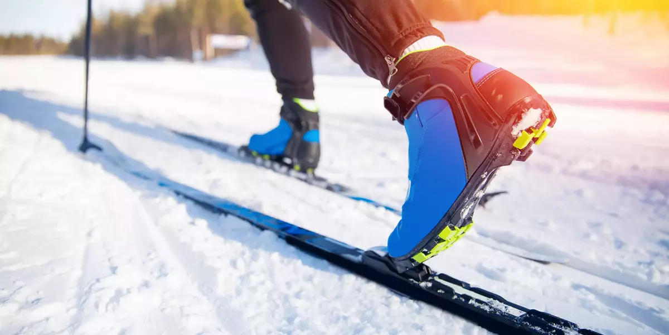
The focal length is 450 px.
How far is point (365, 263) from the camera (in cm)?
63.9
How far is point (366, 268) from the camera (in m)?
0.634
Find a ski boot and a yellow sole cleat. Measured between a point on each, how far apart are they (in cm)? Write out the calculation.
Ski boot: at (458, 147), depth ≈ 54.8 cm
Yellow sole cleat: at (442, 242), depth ≈ 56.2 cm
Gap across the image ≈ 11.8 cm
Depth gap = 56.2 - 54.8 = 1.4 cm
Straight-line distance = sqrt(gap across the image^2 + depth gap^2) = sqrt(11.8^2 + 1.4^2) = 11.9 cm
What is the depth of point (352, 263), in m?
0.648
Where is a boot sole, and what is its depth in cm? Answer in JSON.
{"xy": [483, 178], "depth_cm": 53.8}
